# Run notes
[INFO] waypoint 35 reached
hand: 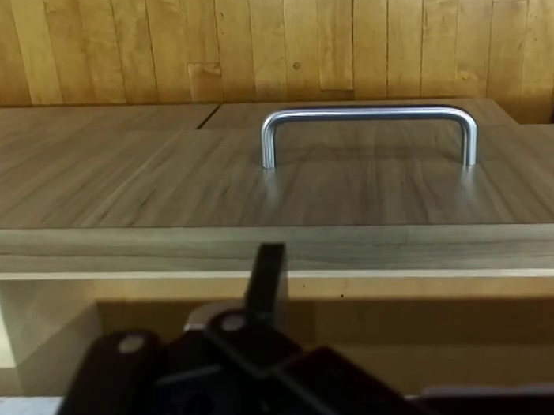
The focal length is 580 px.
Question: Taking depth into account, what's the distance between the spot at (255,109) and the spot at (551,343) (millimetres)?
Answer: ~640 mm

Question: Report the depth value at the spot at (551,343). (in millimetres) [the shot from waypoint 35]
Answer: ~350 mm

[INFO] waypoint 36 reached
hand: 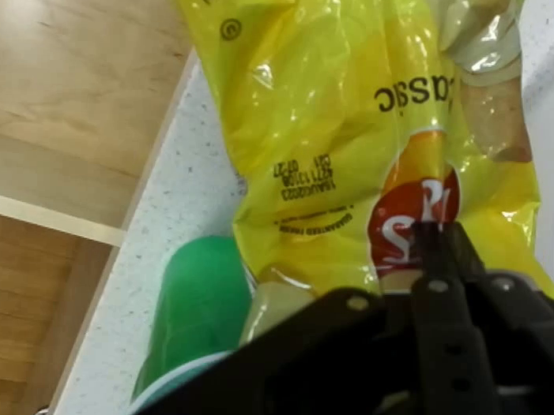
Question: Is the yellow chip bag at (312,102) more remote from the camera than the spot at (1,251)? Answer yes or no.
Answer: no

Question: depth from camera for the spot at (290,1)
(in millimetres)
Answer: ~155 mm

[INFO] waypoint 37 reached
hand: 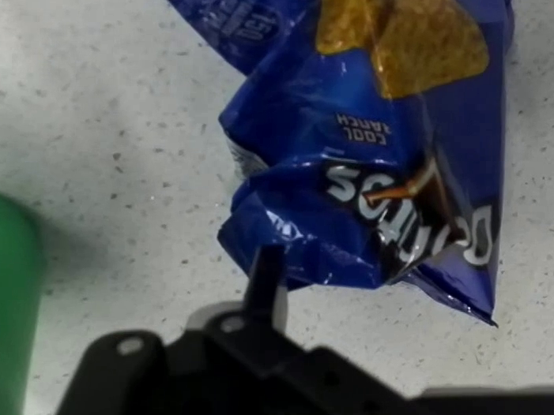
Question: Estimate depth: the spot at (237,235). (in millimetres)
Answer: ~184 mm

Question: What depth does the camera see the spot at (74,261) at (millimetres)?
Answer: ~225 mm

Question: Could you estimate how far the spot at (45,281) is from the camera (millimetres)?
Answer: ~226 mm

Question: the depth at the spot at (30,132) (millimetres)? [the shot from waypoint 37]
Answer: ~203 mm

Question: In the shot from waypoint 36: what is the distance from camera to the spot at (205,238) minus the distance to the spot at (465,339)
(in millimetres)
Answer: ~225 mm

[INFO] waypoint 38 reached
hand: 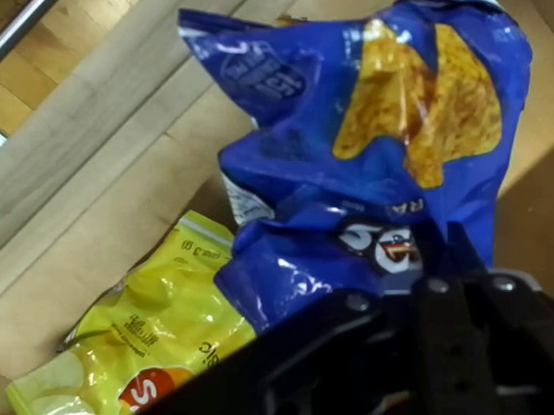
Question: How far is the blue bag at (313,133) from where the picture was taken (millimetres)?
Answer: ~136 mm

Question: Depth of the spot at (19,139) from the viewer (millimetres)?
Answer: ~184 mm

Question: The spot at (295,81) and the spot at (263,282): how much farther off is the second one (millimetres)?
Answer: ~24 mm

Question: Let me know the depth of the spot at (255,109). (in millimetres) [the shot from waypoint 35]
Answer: ~908 mm

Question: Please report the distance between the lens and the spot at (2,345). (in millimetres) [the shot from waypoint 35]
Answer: ~291 mm

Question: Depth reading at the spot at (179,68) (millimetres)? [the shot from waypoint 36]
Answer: ~442 mm

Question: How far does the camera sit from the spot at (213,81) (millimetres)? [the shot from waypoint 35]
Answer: ~993 mm

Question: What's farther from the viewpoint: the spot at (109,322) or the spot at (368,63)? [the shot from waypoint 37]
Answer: the spot at (109,322)

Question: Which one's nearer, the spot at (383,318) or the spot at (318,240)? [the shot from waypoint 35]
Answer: the spot at (318,240)

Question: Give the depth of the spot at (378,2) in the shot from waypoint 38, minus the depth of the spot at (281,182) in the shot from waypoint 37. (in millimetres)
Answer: 105 mm

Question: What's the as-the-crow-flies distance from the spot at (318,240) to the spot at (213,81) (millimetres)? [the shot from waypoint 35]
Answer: ~799 mm

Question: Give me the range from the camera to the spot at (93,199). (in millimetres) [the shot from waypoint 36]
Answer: ~414 mm

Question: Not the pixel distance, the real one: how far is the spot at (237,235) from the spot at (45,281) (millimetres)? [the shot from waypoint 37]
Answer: ~87 mm

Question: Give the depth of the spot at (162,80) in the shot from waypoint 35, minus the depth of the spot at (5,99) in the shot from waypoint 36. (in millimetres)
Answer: 574 mm

